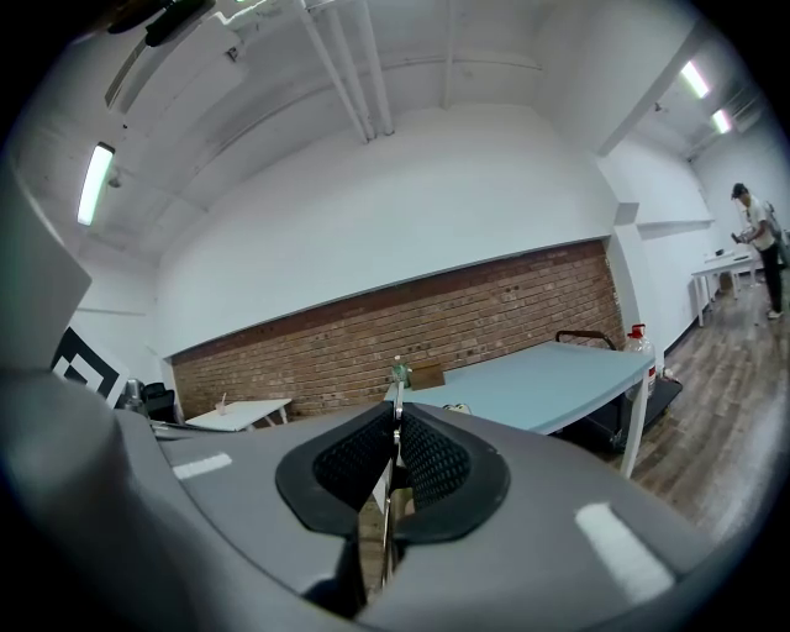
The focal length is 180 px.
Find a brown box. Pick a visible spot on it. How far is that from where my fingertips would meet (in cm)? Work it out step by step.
Where the fingertips would meet: at (384, 399), depth ≈ 10.7 cm
Brown box: at (426, 374), depth ≈ 99.4 cm
Ahead = object depth - fingertip depth = 99.4 - 10.7 = 88.7 cm
Right of the fingertips ≈ 17.6 cm
Down from the fingertips ≈ 29.4 cm
Total distance = √(ahead² + right² + down²) = √(88.7² + 17.6² + 29.4²) = 95.1 cm
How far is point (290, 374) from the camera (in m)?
1.387
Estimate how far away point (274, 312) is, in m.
1.295
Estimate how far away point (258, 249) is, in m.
1.354
